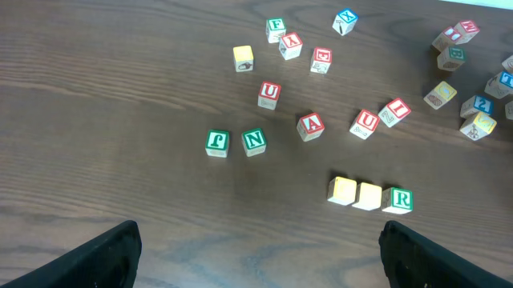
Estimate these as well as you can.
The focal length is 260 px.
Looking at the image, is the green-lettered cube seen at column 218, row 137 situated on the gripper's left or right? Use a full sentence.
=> To grasp the green-lettered cube seen at column 218, row 137, the jaws have to slide left.
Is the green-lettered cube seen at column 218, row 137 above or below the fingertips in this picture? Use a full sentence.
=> The green-lettered cube seen at column 218, row 137 appears above the fingertips in the picture.
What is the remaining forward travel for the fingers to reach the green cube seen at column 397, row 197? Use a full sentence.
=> The forward offset of the green cube seen at column 397, row 197 from the gripper's fingertips along the gripper's axis is 219 millimetres.
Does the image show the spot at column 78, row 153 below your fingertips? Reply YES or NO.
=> NO.
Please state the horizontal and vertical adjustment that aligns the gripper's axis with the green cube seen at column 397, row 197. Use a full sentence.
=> To line the gripper up with the green cube seen at column 397, row 197 in its own frame, it should move 193 millimetres right and 151 millimetres down.
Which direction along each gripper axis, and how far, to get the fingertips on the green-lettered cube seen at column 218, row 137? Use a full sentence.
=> The hand-frame displacement from the fingertips to the green-lettered cube seen at column 218, row 137 is 57 millimetres left, 85 millimetres down and 272 millimetres forward.
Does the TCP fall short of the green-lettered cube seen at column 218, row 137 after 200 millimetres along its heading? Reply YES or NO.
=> YES
